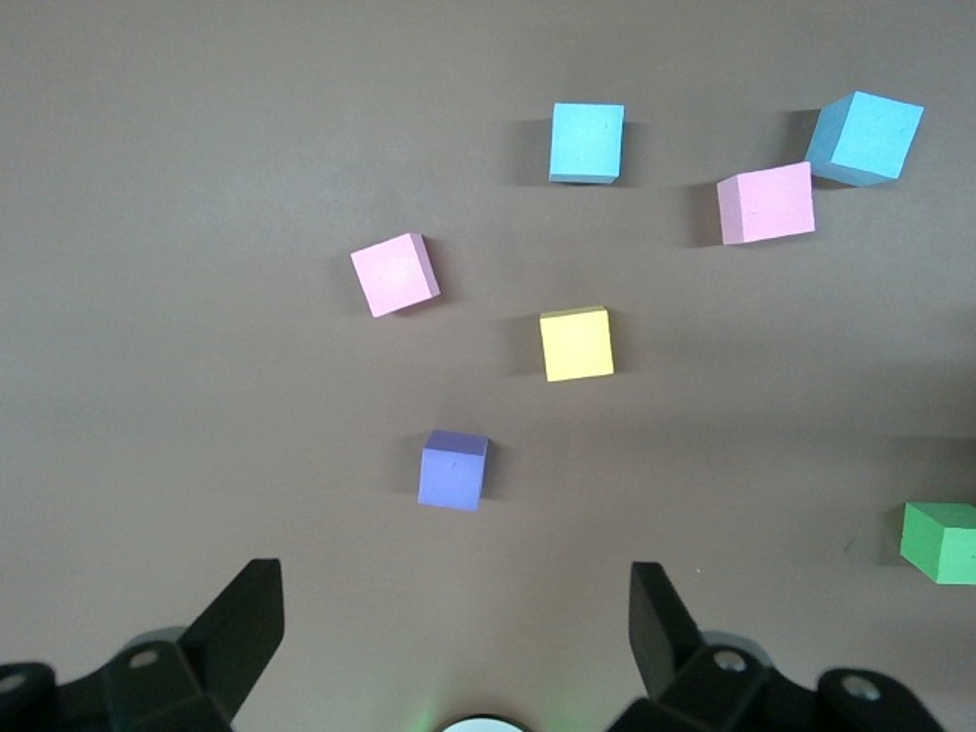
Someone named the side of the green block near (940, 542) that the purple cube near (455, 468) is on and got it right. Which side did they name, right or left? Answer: left
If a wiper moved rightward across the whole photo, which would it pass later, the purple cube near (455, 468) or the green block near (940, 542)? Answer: the green block
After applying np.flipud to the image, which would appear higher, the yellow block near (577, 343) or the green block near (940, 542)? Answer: the green block
